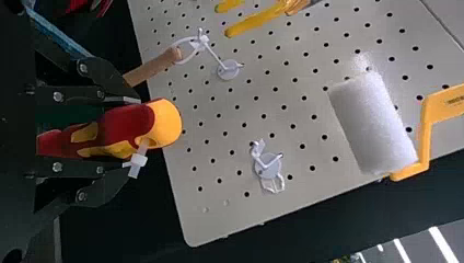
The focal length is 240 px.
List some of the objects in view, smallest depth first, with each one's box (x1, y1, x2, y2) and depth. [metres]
white paint roller: [329, 72, 418, 175]; 0.182 m
wooden handle tool: [123, 47, 182, 88]; 0.284 m
white plastic hook: [251, 139, 285, 194]; 0.297 m
white perforated board: [129, 0, 464, 247]; 0.325 m
white plastic hook: [171, 27, 243, 80]; 0.354 m

